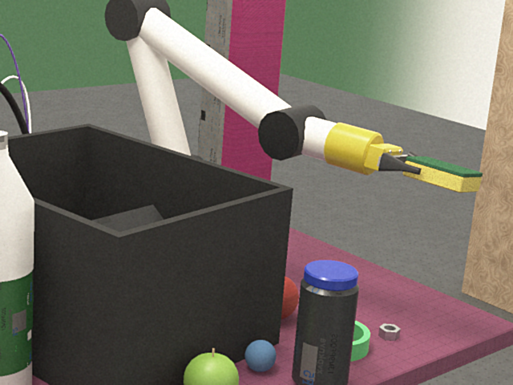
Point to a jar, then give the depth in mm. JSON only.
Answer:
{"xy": [325, 323], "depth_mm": 1189}

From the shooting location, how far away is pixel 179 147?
65.04 inches

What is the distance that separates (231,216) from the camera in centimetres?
119.9

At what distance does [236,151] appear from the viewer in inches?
95.52

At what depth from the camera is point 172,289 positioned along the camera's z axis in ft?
3.773

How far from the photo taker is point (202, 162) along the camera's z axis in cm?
136.6

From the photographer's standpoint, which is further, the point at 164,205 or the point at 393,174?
the point at 393,174

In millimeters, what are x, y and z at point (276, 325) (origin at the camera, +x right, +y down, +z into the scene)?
(26, 177, 1332)

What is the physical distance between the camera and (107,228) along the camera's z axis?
3.551 feet

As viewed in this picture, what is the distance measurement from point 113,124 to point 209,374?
4.494 m

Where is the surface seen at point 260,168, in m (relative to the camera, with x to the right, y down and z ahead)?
(0.011, -0.061, 2.499)

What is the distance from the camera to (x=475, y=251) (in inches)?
137.67

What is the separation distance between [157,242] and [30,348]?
198 mm

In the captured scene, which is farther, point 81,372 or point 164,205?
point 164,205

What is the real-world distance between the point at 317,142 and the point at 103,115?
14.447ft

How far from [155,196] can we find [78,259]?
1.110 feet

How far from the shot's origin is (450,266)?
3816 millimetres

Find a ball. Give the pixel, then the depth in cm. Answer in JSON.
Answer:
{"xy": [260, 355], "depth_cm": 124.4}

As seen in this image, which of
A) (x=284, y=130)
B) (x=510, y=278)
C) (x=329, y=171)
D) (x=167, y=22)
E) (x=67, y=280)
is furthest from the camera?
(x=329, y=171)
